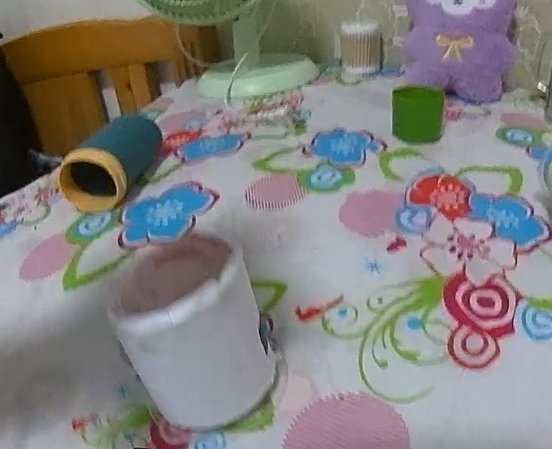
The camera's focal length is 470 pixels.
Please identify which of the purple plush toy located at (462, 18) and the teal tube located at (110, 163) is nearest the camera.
The teal tube
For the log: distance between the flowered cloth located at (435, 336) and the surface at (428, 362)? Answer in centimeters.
1.9 centimeters
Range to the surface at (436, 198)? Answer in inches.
13.8 inches
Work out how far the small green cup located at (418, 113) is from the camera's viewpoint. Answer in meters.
0.418 meters
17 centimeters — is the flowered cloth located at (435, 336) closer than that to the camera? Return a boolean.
False
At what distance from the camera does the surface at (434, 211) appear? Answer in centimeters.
32.6 centimeters
